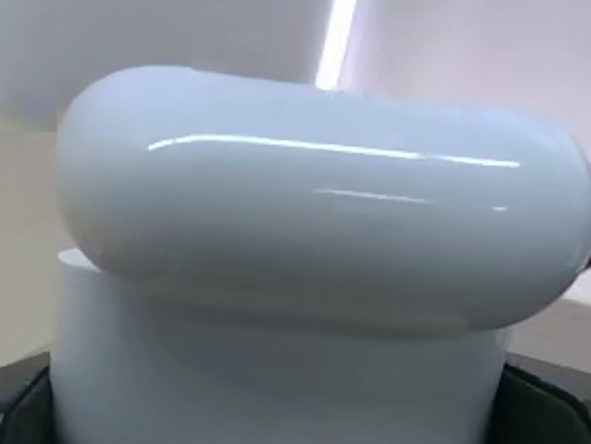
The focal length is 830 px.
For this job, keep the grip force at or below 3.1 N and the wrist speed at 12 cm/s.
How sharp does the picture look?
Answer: Rather soft and slightly blurry
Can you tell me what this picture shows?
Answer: A glossy white object with rounded ends sits in front of or on top of another smooth white object, with dark gripper parts at the lower corners and a bright strip of light behind.
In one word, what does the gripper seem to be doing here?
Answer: Holding
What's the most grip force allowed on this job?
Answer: 3.1 N
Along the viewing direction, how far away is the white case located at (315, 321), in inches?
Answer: Roughly 3.2 in.
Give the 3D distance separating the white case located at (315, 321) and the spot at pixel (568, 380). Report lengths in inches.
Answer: Approximately 1.1 in.
